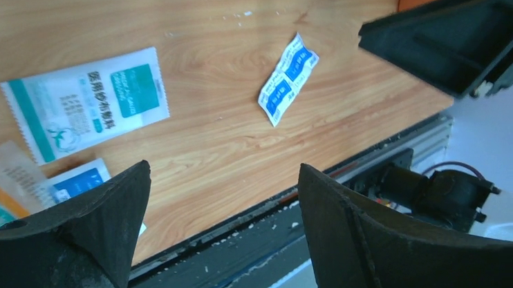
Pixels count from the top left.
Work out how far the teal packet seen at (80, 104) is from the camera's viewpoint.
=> 21.0 cm from the camera.
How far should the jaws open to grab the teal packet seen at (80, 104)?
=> 5.8 cm wide.
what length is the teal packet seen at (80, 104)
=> 10.4 cm.
